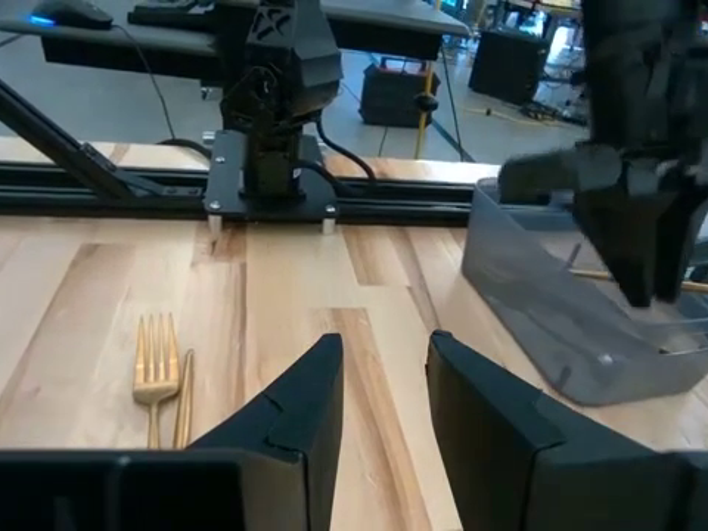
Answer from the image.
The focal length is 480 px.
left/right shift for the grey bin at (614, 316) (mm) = 150 to the right
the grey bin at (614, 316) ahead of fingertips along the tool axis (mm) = 161
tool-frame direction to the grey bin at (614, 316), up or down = down
